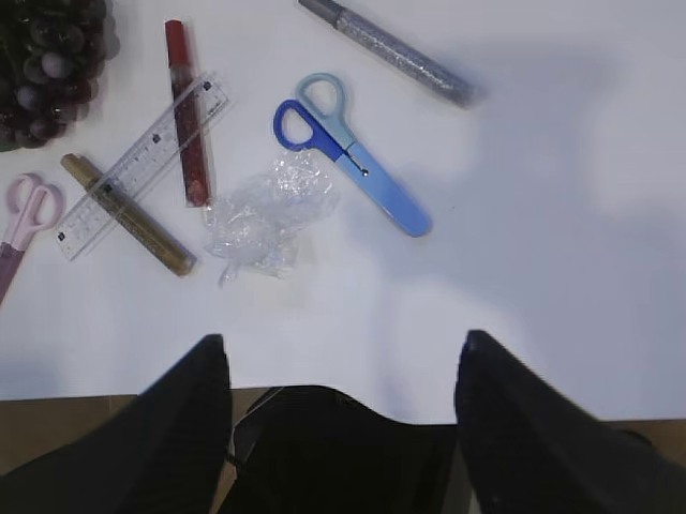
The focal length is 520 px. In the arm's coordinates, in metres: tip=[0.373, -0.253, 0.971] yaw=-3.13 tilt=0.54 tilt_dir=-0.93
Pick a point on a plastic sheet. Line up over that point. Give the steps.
Plastic sheet: pixel (263, 220)
Going straight down, the gripper lands at: (443, 281)
Error right in the image ≈ -0.109 m
Error up in the image ≈ 0.037 m
Image right, in the arm's axes = (cos(yaw), sin(yaw)) = (cos(-3.13), sin(-3.13)) = (-1.000, -0.012)
Image up, in the arm's axes = (-sin(yaw), cos(yaw)) = (0.012, -1.000)
Move = error right × image right + error up × image up = -0.109 × (-1.000, -0.012) + 0.037 × (0.012, -1.000) = (0.109, -0.036) m
New position = tip + move = (0.373, -0.253) + (0.109, -0.036) = (0.482, -0.289) m
Length of the move = √(0.109² + (-0.036)²) = 0.115 m
Lined up before the move (within 0.02 m)? 0.115 ≥ 0.02, so no
